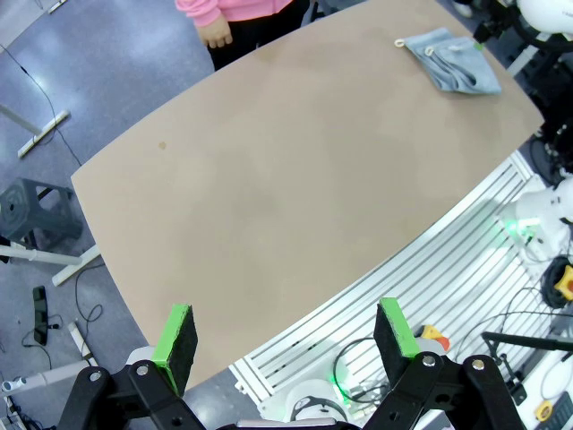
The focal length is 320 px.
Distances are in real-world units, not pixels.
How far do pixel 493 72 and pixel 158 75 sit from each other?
180.1 centimetres

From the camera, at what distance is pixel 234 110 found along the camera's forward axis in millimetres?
724

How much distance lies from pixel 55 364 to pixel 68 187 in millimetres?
1070

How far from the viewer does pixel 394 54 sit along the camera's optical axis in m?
0.75

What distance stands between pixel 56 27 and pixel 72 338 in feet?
8.35

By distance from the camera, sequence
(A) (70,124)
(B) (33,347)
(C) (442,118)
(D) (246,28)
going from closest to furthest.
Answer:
(C) (442,118), (D) (246,28), (B) (33,347), (A) (70,124)

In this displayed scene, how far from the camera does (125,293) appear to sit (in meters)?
0.65

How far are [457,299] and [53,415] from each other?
2.24m

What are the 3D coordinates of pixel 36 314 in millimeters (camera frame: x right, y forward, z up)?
(-1494, 1480, -560)

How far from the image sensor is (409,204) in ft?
2.19

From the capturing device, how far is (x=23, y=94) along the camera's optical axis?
1827 mm

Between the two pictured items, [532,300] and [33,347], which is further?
[33,347]

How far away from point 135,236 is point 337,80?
599 millimetres

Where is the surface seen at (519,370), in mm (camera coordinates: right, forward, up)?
(688, 703, -437)

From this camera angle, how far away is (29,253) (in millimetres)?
1131

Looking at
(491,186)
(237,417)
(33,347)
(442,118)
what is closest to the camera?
(442,118)

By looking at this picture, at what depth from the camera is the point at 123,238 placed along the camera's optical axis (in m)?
0.67

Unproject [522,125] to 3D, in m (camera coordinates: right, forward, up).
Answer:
(0.656, 0.703, 0.265)

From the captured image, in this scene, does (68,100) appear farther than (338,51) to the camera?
Yes

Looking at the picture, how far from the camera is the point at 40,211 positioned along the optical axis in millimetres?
1298

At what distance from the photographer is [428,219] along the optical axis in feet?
2.17

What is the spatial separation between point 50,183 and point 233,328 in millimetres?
1781

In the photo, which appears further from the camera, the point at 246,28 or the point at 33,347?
the point at 33,347
